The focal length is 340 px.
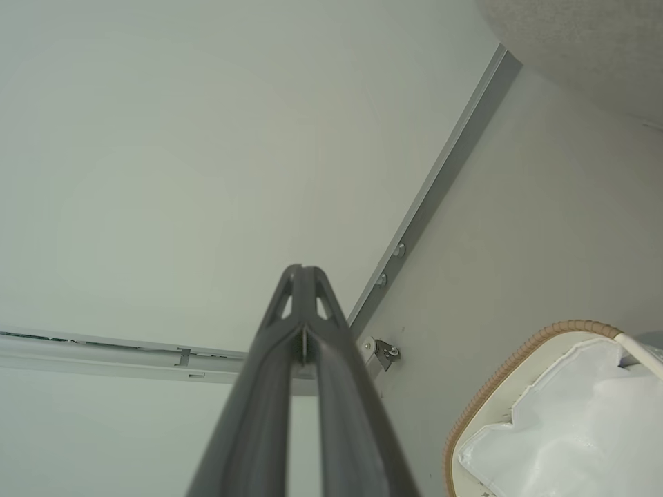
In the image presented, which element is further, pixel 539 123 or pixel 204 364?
pixel 204 364

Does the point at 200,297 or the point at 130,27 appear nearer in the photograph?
the point at 130,27

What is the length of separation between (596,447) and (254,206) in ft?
1.984

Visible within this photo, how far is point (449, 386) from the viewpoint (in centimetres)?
65.2

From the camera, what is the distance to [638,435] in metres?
0.356

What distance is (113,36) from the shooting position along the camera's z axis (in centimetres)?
44.6

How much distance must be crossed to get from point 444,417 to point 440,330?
0.518 ft

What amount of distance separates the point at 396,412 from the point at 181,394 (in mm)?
484

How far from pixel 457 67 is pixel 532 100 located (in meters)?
0.141

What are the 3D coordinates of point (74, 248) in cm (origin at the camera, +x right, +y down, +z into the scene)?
(-49.9, 0.1, 60.0)

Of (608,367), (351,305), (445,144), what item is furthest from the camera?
(351,305)

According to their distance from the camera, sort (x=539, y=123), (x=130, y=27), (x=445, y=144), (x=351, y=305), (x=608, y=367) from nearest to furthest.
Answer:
(x=608, y=367), (x=130, y=27), (x=539, y=123), (x=445, y=144), (x=351, y=305)

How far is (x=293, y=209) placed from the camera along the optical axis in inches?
27.50

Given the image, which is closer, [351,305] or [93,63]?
[93,63]

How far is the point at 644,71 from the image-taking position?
0.726 ft

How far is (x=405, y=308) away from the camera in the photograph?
82.9 centimetres

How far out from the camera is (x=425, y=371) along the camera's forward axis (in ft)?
2.358

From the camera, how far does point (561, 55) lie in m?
0.274

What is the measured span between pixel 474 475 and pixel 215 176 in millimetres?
602

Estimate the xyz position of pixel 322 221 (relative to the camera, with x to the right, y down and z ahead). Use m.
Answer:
(-0.019, -0.059, 0.732)

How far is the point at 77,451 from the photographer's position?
1.835 ft

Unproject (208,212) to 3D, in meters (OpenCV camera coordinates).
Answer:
(-0.244, -0.073, 0.649)

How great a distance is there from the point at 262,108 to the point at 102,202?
339 mm
